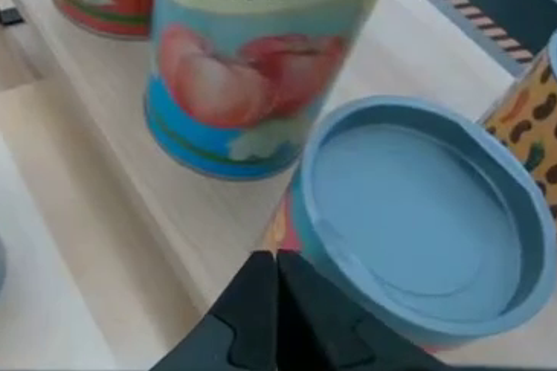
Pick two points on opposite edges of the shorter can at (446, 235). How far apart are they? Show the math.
Physical size ~ 6.5 cm
Edges: (313, 131), (540, 309)
Size in pixels = sqrt((540 - 313)**2 + (309 - 131)**2) = 288 px
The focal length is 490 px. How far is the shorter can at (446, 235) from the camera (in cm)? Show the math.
Depth = focal length * physical size / size in pixels = 490 * 6.5 / 288 = 11.1 cm
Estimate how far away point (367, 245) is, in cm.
11.6
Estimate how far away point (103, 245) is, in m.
0.214
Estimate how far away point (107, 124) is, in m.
0.193
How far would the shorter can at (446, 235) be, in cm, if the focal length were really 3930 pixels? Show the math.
Depth = focal length * physical size / size in pixels = 3930 * 6.5 / 288 = 88.7 cm
